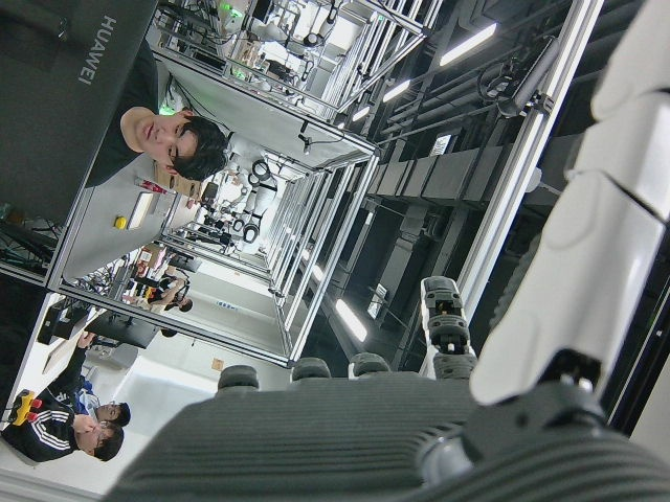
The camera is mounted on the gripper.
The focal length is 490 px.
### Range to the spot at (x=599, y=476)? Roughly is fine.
65 mm

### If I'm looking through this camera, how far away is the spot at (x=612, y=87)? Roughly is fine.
93 mm

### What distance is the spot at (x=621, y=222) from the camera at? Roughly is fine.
84 mm

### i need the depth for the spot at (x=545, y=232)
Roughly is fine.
94 mm

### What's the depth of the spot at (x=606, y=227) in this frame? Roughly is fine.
85 mm

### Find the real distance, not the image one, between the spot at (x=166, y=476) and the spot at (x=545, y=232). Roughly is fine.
83 mm

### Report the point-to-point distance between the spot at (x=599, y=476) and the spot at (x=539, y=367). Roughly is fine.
17 mm

